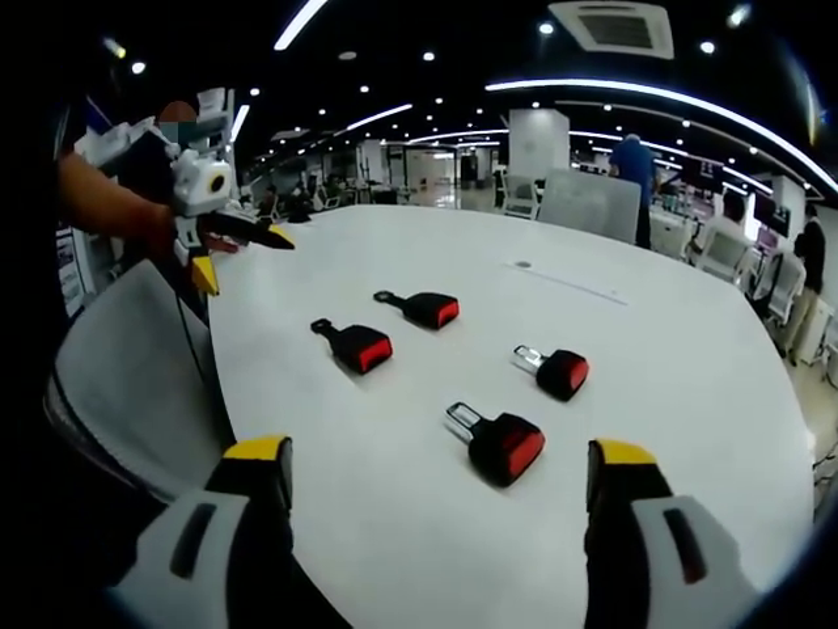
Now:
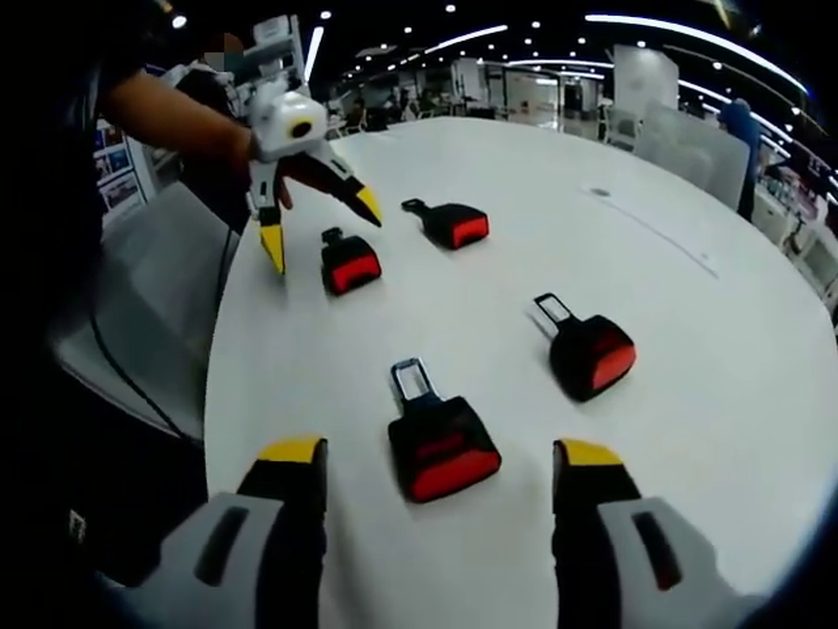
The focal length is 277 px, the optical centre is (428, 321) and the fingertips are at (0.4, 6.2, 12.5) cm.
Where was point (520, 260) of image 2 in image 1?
[487, 328]
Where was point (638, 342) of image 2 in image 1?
[586, 362]
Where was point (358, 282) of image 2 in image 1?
[376, 362]
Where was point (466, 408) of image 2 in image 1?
[513, 417]
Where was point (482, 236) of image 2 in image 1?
[455, 316]
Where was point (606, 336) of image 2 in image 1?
[568, 359]
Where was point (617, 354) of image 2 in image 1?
[578, 368]
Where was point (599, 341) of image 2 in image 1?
[565, 362]
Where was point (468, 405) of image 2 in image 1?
[513, 415]
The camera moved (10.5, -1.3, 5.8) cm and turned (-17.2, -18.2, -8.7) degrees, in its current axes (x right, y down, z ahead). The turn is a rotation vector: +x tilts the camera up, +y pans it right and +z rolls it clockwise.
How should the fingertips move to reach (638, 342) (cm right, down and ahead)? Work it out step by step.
In image 1: (586, 362)
Lens distortion: too large to triangulate
Estimated depth: about 17.3 cm
Right of the camera: about 16.6 cm
Down from the camera: about 1.7 cm
Offset = (right, down, depth) - fingertips = (16.6, 1.7, 17.3) - (0.4, 6.2, 12.5) = (16.2, -4.5, 4.8) cm
Between the fingers? no
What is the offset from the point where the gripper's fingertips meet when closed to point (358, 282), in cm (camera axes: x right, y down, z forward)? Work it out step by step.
In image 1: (376, 362)
Lens distortion: small
With the camera's turn undone = (376, 362) rotated by (17.2, 18.2, 8.7) degrees = (466, 276)
Disparity in x = 466 - 358 = 108 px
Pixels from centre = 466 - 428 = 38 px
Depth = (focal length * move right - pixels from centre * move ahead) / disparity = (277 * 10.5 - 38 * 5.8) / 108 = (2908.5 - 220.4) / 108 = 2688.1 / 108 = 24.9 cm
Right of the camera: about -6.5 cm
Down from the camera: about -3.6 cm
Offset = (right, down, depth) - fingertips = (-6.5, -3.6, 24.9) - (0.4, 6.2, 12.5) = (-6.9, -9.8, 12.4) cm
Between the fingers? no
